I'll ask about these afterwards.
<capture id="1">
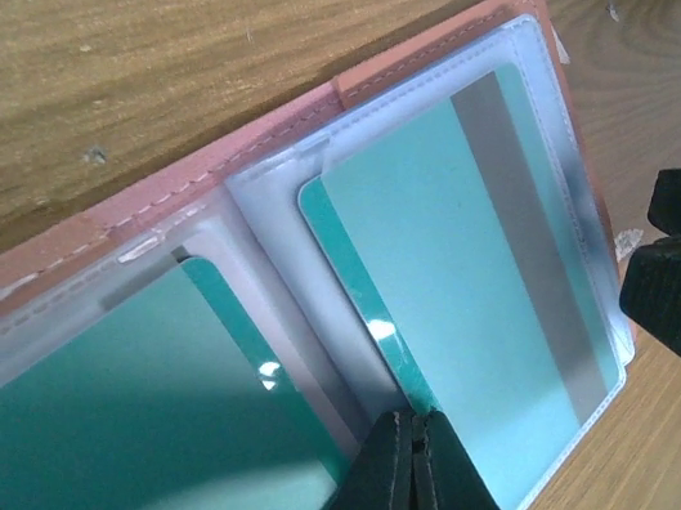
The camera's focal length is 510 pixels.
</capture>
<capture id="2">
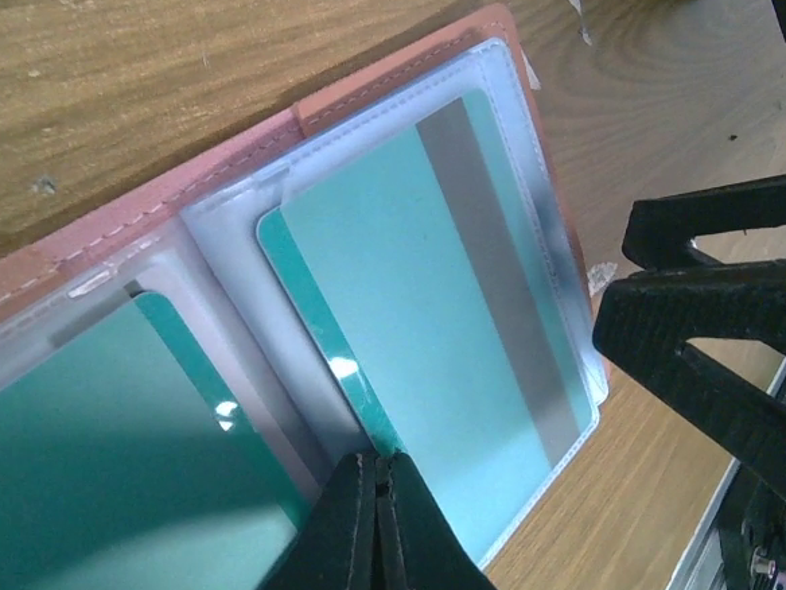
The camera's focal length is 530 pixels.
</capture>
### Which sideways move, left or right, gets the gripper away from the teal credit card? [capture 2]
right

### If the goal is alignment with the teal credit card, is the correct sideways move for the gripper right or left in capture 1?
left

